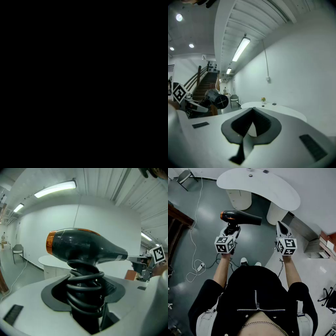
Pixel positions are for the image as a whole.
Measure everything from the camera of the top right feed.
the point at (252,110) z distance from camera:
99mm
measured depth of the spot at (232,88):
4504mm
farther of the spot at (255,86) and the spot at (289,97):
The spot at (255,86)
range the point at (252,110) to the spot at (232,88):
4806mm
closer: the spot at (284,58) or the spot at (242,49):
The spot at (284,58)
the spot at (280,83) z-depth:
896mm
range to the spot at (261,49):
1317mm
